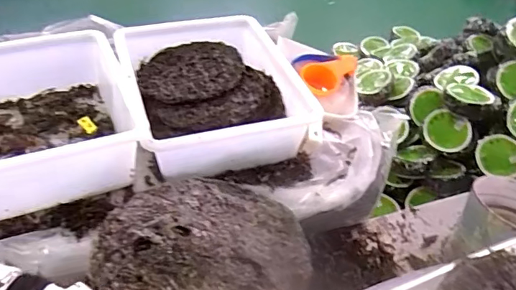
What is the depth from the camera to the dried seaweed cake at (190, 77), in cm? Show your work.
Edge pixels: (138, 86), (244, 64)
Real size across the line of sight ≈ 20.2 cm
Size in pixels = √((244 − 138)² + (86 − 64)²) = 108 px
Focal length ≈ 470 px
Depth = focal length × real size / size in pixels = 470 × 20.2 / 108 = 87.9 cm
